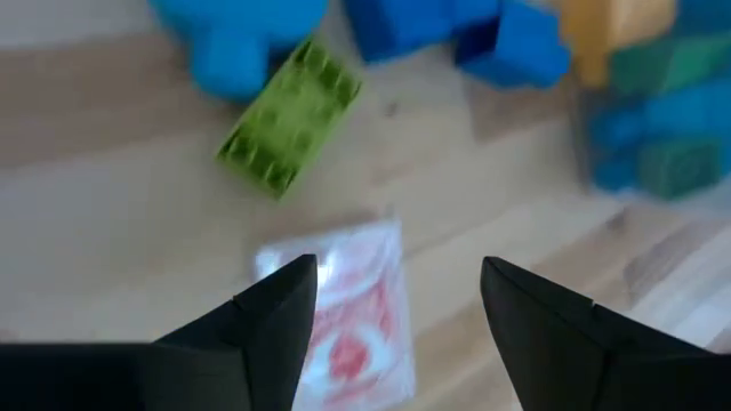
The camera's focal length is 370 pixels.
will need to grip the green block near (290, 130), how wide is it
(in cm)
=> 3.2 cm
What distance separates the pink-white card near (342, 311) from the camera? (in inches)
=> 7.4 in
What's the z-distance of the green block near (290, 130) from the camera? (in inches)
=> 5.9 in
